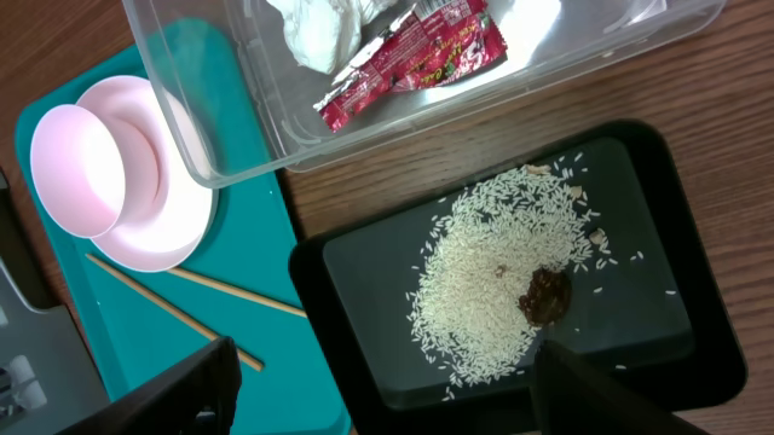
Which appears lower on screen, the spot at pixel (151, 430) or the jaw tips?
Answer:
In the photo, the spot at pixel (151, 430) appears lower than the jaw tips.
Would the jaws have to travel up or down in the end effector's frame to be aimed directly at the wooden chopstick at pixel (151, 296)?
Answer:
Shift down.
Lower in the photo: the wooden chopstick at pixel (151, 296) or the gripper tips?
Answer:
The gripper tips are lower in the photo.
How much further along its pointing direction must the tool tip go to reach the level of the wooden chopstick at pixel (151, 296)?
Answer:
26.8 centimeters along the approach axis.
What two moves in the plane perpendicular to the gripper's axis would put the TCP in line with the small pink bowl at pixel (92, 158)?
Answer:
The gripper should go 29.9 centimeters to the left and 4.0 centimeters down.
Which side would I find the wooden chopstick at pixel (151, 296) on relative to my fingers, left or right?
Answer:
Easy: left.
